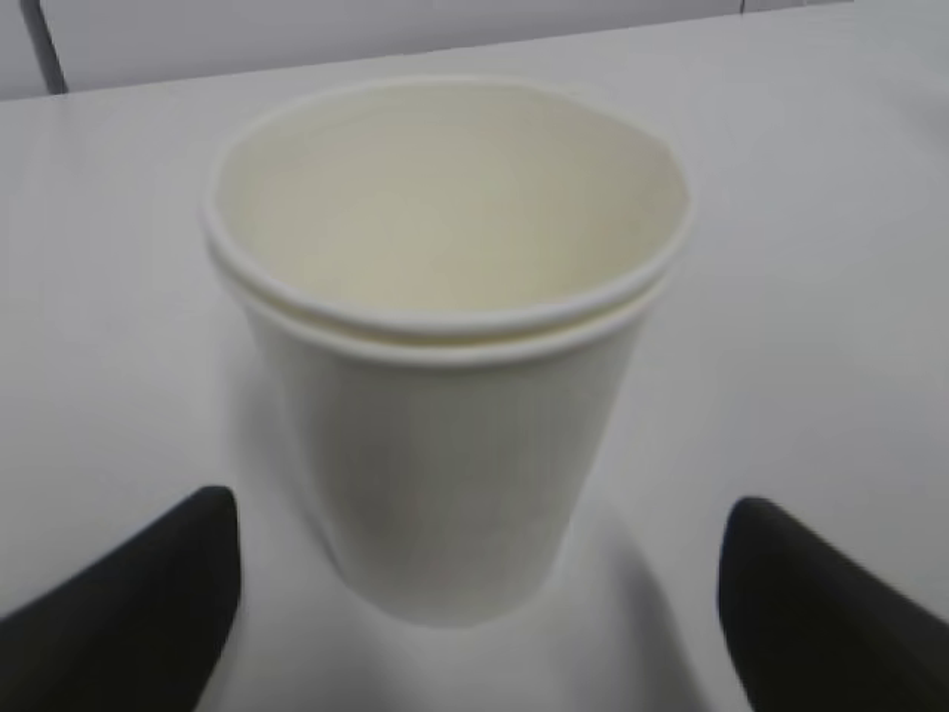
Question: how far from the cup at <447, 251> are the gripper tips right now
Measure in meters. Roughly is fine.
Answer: 0.06

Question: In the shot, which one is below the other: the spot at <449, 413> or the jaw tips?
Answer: the jaw tips

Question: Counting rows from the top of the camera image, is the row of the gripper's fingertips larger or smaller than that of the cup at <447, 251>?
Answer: larger

